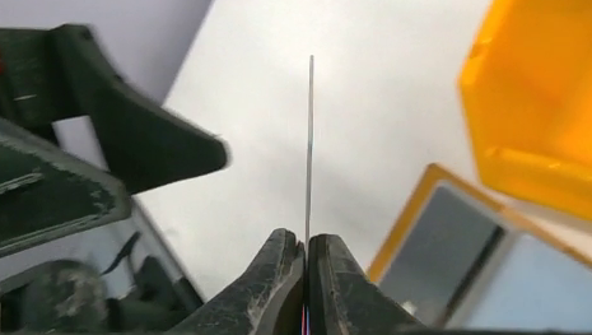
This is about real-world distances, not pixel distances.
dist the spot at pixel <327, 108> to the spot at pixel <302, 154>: 43 mm
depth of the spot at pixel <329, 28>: 471 mm
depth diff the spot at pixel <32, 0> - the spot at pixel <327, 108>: 164 mm
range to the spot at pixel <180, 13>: 690 mm
